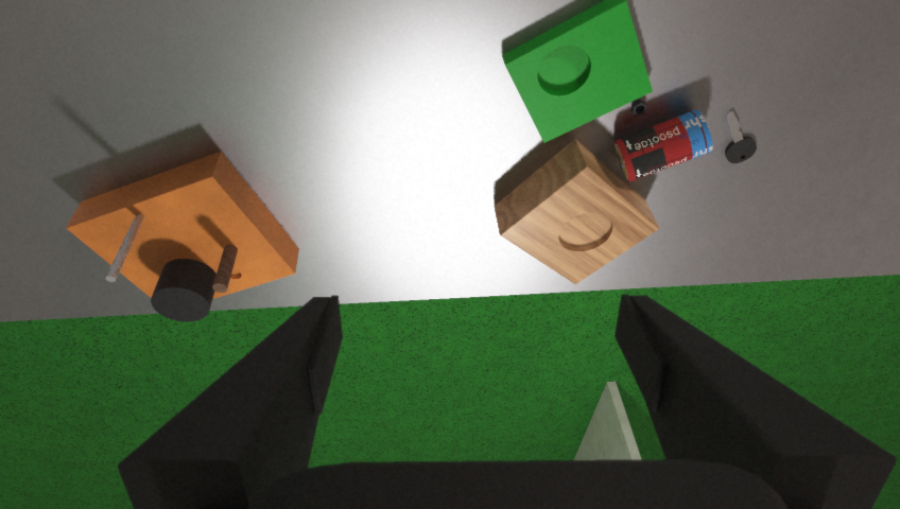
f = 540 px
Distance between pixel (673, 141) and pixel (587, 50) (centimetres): 9.5 centimetres
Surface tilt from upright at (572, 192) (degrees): 90°
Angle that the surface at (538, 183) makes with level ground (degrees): 90°
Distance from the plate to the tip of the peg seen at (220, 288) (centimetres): 4.0 centimetres
